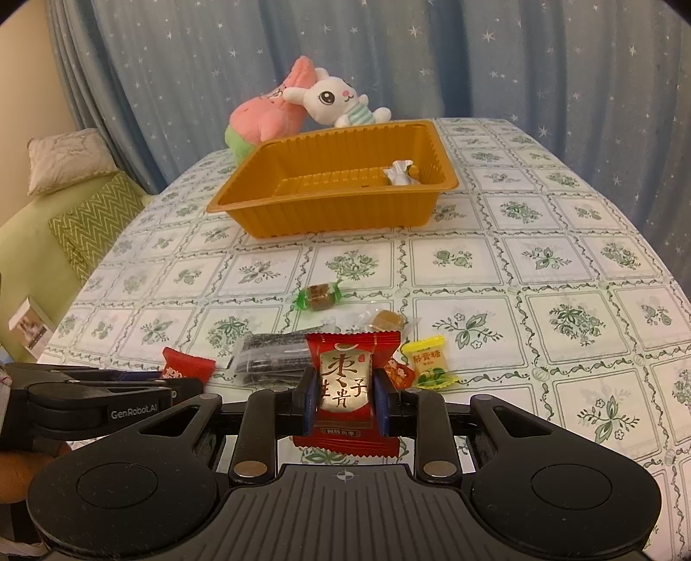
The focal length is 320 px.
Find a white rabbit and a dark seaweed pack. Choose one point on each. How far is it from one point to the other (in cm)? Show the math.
White rabbit: at (341, 104), depth: about 51.1 cm
Dark seaweed pack: at (270, 356), depth: about 22.7 cm
Gap across the image: about 39.8 cm
Depth gap = 51.1 - 22.7 = 28.4 cm
Straight-line distance = sqrt(gap across the image^2 + depth gap^2) = sqrt(39.8^2 + 28.4^2) = 48.9 cm
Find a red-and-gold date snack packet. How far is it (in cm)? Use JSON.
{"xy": [346, 384], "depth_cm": 13.0}
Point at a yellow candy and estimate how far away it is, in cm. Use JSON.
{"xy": [428, 363], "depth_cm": 21.4}
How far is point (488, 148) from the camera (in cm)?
48.9
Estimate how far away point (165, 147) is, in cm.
111.5
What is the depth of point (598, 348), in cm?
19.6
